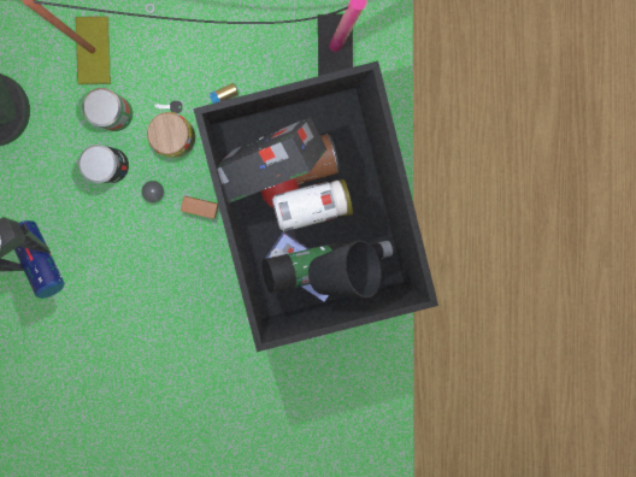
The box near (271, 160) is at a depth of 1.12 m.
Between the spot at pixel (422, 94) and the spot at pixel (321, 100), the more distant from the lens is the spot at pixel (422, 94).
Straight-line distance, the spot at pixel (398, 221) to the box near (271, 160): 0.28 m.
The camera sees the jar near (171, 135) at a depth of 1.23 m.
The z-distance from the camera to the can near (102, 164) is 1.21 m.
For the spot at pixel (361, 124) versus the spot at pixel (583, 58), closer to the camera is the spot at pixel (361, 124).
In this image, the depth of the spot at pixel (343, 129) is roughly 1.35 m.
